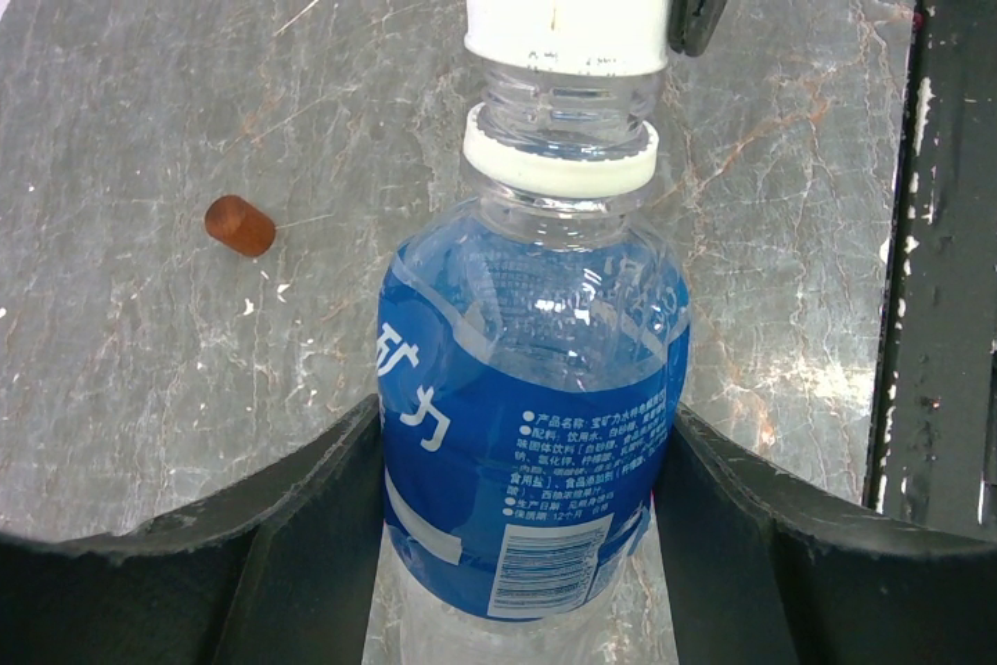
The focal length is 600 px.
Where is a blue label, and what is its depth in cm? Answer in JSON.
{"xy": [524, 460], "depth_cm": 10.1}
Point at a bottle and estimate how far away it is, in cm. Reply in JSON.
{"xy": [532, 326], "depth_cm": 9.6}
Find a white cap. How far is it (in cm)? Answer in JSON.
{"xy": [589, 38], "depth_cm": 7.8}
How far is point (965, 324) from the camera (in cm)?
27.3
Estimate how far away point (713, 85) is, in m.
0.336
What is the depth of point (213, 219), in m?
0.353
